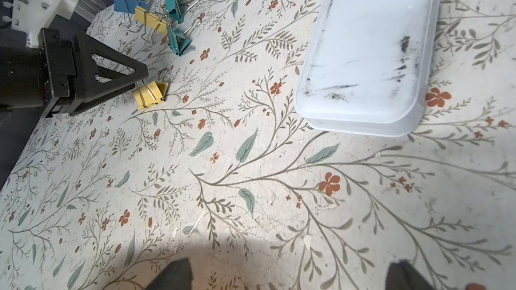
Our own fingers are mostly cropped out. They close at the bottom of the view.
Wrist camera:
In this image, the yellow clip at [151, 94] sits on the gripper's left.
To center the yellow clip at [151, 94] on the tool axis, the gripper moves 187 mm to the left and 53 mm down.
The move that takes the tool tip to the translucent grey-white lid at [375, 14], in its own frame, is 58 mm to the right, 59 mm up and 147 mm forward.
